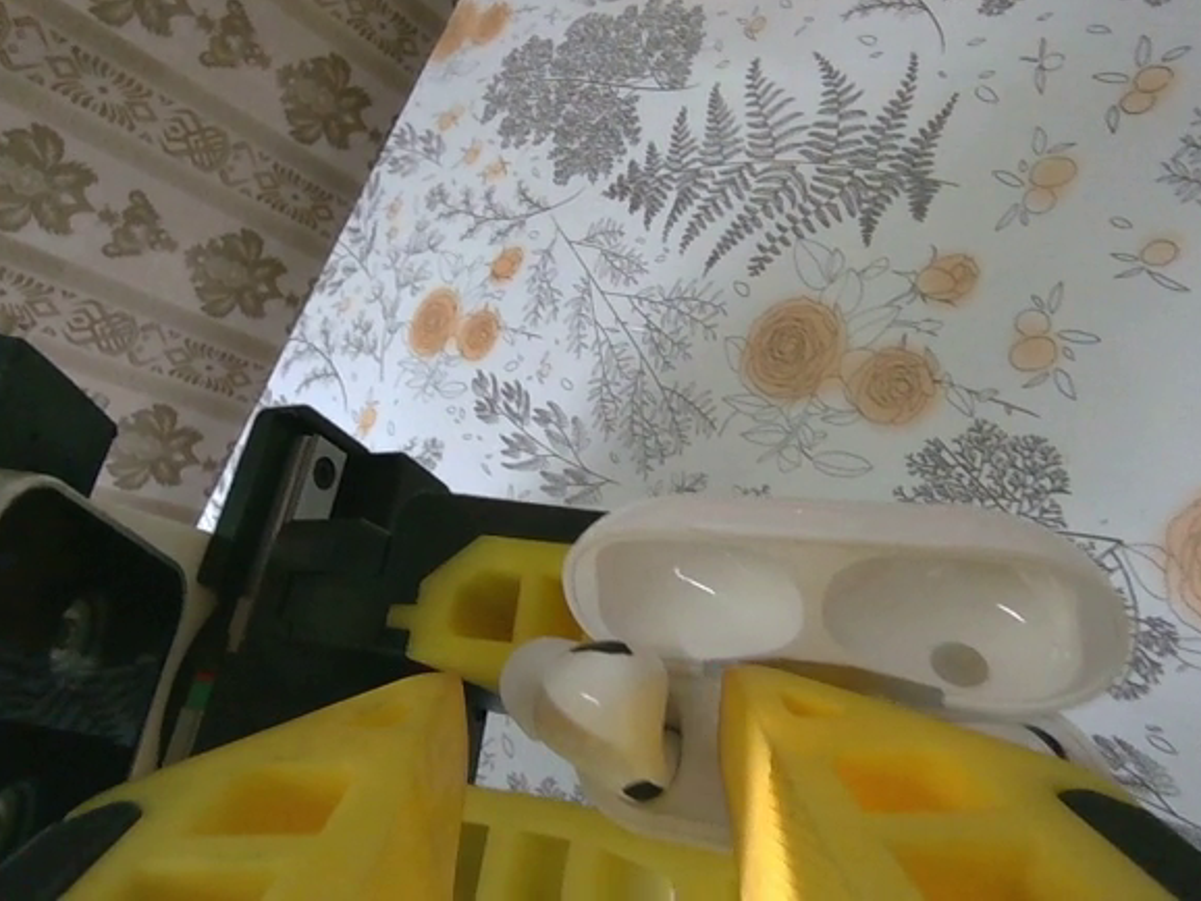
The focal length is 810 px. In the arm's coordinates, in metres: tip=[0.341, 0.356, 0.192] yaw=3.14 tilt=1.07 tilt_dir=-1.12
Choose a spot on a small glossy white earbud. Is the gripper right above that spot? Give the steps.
Small glossy white earbud: pixel (591, 711)
Spot straight below the gripper: (596, 711)
Offset right in the picture: about 0.001 m
Offset up in the picture: about 0.000 m
Picture right, in the arm's axes = (cos(yaw), sin(yaw)) = (cos(3.14), sin(3.14)) = (-1.000, 0.002)
Picture up, in the arm's axes = (-sin(yaw), cos(yaw)) = (-0.002, -1.000)
Move = offset right * picture right + offset up * picture up = 0.001 * (-1.000, 0.002) + 0.000 * (-0.002, -1.000) = (-0.001, 0.000) m
New position = tip + move = (0.341, 0.356) + (-0.001, 0.000) = (0.340, 0.356) m
Distance to move = sqrt((-0.001)^2 + 0.000^2) = 0.001 m
Lined up (within 0.02 m)? 0.001 < 0.02, so yes
